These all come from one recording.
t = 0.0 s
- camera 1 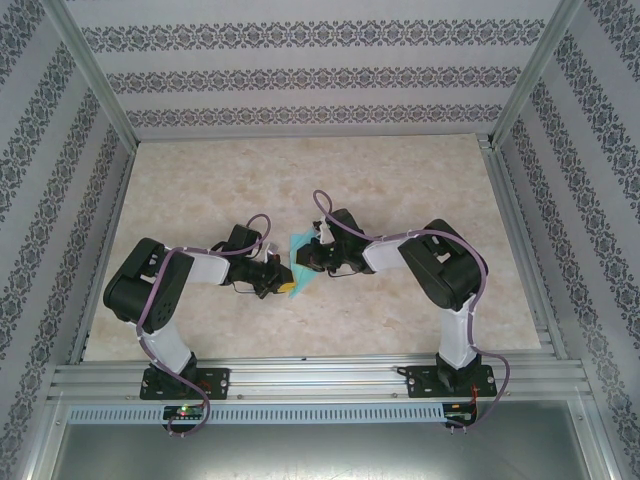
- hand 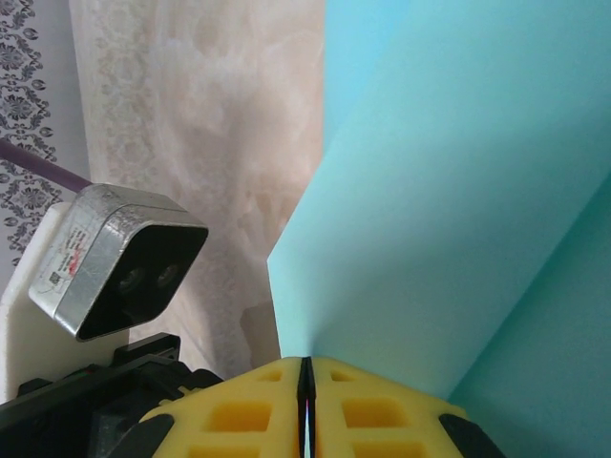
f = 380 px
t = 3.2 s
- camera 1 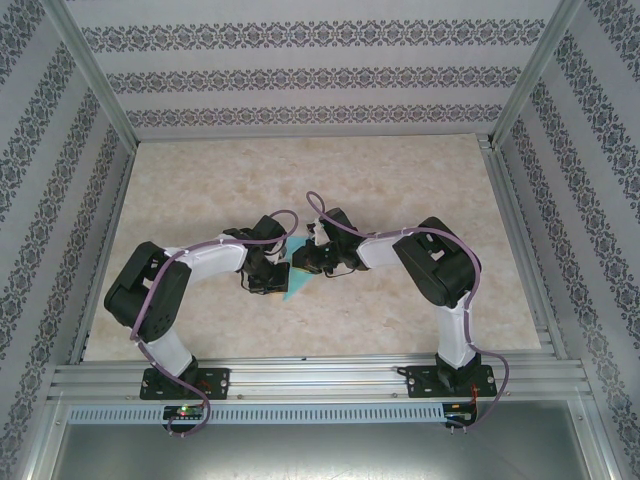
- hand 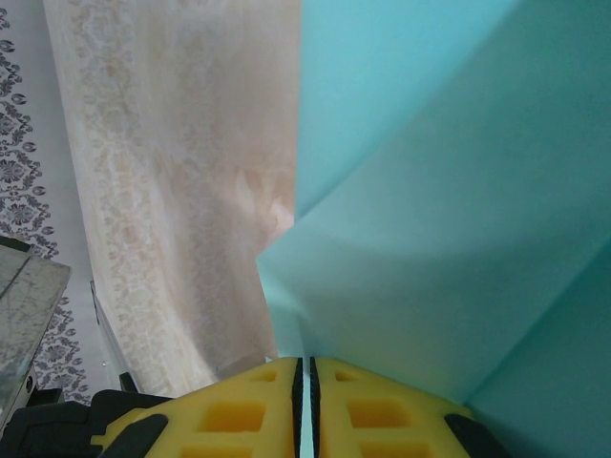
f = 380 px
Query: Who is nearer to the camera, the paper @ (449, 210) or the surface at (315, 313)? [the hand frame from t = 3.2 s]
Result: The paper @ (449, 210), it seems.
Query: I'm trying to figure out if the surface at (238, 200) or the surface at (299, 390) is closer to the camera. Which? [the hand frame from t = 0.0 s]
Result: The surface at (299, 390) is closest.
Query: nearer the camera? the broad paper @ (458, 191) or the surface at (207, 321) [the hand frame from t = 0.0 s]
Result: The broad paper @ (458, 191) is in front.
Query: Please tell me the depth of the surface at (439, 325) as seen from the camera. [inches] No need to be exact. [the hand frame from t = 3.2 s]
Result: Its depth is about 3 in.
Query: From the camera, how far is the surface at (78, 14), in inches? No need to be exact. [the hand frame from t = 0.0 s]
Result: 16 in.
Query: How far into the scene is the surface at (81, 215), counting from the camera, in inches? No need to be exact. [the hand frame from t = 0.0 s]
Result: 4 in.
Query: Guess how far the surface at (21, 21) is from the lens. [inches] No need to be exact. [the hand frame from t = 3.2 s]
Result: Depth: 17 in.
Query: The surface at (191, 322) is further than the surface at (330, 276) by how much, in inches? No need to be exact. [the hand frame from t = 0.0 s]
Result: About 5 in further away.
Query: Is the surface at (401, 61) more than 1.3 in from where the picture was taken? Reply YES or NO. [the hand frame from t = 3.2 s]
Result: YES
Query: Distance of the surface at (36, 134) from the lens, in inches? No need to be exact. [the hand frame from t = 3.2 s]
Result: It's 19 in away.
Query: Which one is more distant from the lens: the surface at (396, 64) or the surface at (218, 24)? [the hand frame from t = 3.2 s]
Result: The surface at (218, 24) is the more distant one.
